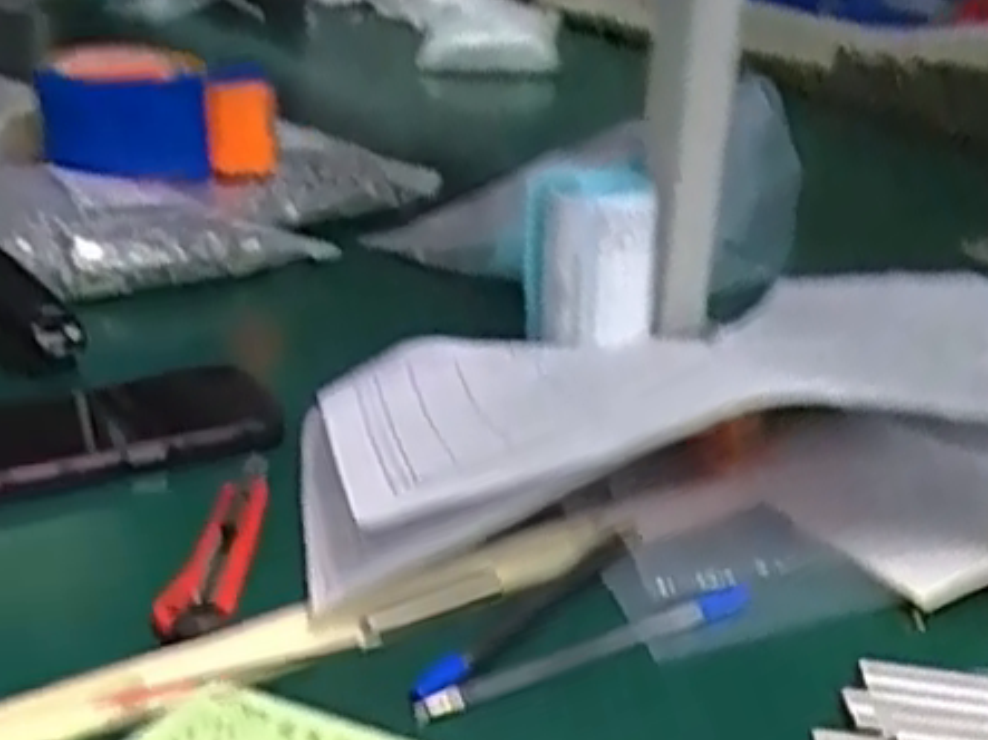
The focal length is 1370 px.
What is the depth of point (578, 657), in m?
0.487
